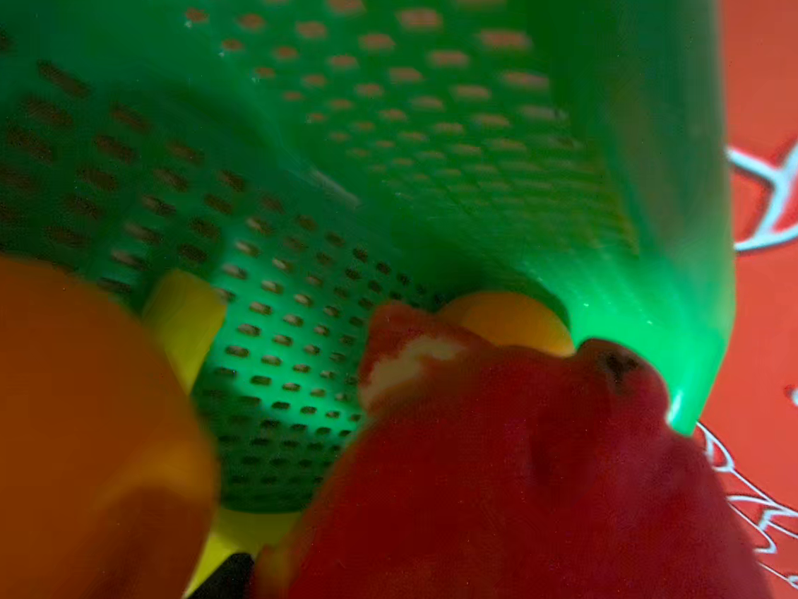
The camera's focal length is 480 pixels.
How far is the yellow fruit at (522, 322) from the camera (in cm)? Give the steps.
Actual size ≈ 4.6 cm
Opposite edges: (443, 308), (567, 330)
Size in the image = √((567 - 443)² + (330 - 308)²) = 126 px
Depth = focal length × actual size / size in the image = 480 × 4.6 / 126 = 17.5 cm
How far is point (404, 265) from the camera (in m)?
0.169
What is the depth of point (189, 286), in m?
0.113
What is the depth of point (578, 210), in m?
0.104
